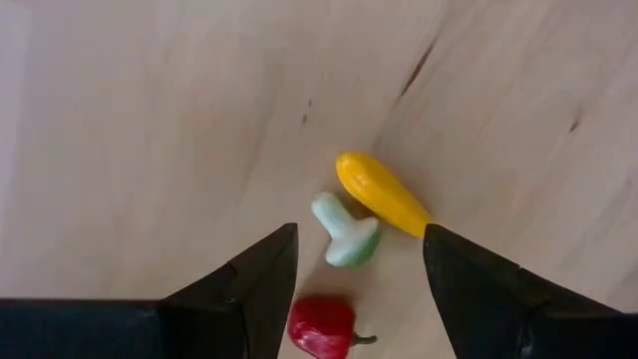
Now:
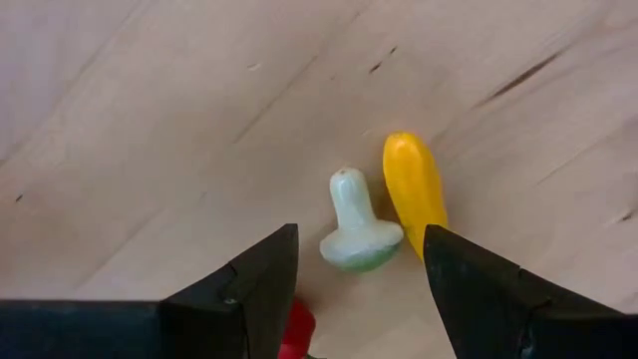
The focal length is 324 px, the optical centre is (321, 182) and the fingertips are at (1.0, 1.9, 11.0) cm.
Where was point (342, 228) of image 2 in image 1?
[335, 238]
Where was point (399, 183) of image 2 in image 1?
[357, 190]
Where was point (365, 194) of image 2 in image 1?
[340, 206]
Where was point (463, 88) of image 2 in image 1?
[373, 101]
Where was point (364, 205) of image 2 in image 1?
[343, 215]
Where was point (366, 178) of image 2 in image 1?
[335, 193]
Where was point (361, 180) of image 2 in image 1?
[332, 198]
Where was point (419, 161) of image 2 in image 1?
[362, 169]
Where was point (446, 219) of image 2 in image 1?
[415, 201]
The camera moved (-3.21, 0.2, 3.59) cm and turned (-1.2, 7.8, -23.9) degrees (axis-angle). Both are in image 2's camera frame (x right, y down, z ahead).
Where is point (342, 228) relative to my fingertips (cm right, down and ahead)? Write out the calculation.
Same point in image 1: (335, 238)
Lens distortion: small
Without the rotation = (335, 238) rotated by (1.2, -7.8, 23.9) degrees = (269, 223)
Parallax in x = 269 - 342 = -73 px
Pixels from centre = 269 - 321 = -52 px
Depth = (focal length * move right - pixels from centre * move ahead) / parallax = (324 * (-3.21) - (-52) * 3.59) / (-73) = (-1040.04 - (-186.68)) / (-73) = -853.36 / (-73) = 11.7 cm
Right of the camera = (x - centre x) * depth / focal length = (342 - 321) * 11.7 / 324 = 0.8 cm
Down from the camera = (y - centre y) * depth / focal length = (228 - 182) * 11.7 / 324 = 1.7 cm
From the fingertips = (right, down, depth) - fingertips = (0.8, 1.7, 11.7) - (1.0, 1.9, 11.0) = (-0.2, -0.2, 0.7) cm
Would closing now pinch that exact spot? maybe
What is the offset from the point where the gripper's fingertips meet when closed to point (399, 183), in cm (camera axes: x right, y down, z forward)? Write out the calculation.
Same point in image 1: (357, 190)
Lens distortion: small
Without the rotation = (357, 190) rotated by (1.2, -7.8, 23.9) degrees = (309, 188)
Parallax in x = 309 - 399 = -90 px
Pixels from centre = 309 - 321 = -12 px
Depth = (focal length * move right - pixels from centre * move ahead) / parallax = (324 * (-3.21) - (-12) * 3.59) / (-90) = (-1040.04 - (-43.08)) / (-90) = -996.96 / (-90) = 11.1 cm
Right of the camera = (x - centre x) * depth / focal length = (399 - 321) * 11.1 / 324 = 2.7 cm
Down from the camera = (y - centre y) * depth / focal length = (183 - 182) * 11.1 / 324 = 0.0 cm
From the fingertips = (right, down, depth) - fingertips = (2.7, 0.0, 11.1) - (1.0, 1.9, 11.0) = (1.7, -1.9, 0.1) cm
Would closing now pinch that exact spot? maybe
